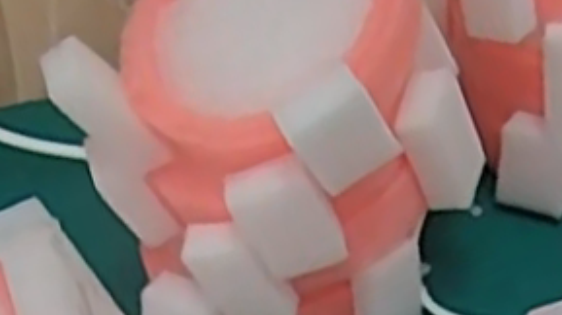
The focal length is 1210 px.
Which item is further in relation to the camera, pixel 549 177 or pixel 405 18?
pixel 549 177

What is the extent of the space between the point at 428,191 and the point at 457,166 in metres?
0.01

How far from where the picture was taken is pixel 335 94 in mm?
354

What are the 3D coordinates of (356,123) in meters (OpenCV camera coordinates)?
(0.023, -0.010, 0.360)

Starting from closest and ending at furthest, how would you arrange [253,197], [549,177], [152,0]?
[253,197] → [152,0] → [549,177]

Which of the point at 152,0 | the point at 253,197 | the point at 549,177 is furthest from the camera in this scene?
the point at 549,177

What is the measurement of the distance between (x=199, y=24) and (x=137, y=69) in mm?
26

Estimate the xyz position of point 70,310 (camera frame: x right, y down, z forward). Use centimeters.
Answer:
(-6.8, 5.0, 39.5)

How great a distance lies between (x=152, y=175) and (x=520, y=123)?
0.15m

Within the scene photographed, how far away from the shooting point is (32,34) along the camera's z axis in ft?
1.90

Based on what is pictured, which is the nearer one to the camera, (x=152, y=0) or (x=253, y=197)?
(x=253, y=197)

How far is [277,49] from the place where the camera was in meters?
0.39

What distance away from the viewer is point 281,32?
1.289 ft

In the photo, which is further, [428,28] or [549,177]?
[549,177]

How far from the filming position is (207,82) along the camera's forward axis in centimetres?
39.7

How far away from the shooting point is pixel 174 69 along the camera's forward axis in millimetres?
404

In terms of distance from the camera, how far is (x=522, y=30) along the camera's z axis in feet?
1.46

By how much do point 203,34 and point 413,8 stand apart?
0.231 feet

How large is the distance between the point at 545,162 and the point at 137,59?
0.567ft

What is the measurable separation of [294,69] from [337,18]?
0.02 metres

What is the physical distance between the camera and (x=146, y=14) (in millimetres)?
417

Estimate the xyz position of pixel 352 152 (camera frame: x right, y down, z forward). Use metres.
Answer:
(0.022, -0.001, 0.368)

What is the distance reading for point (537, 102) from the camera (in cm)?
47.0
